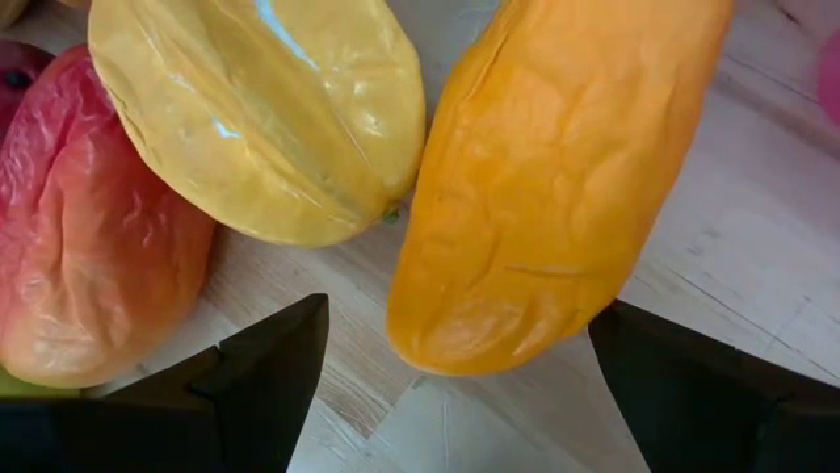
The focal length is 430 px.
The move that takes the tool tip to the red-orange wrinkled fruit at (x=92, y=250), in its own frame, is 10 cm left, 1 cm up and 2 cm forward.
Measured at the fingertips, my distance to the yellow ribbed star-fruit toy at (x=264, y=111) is 6 cm.
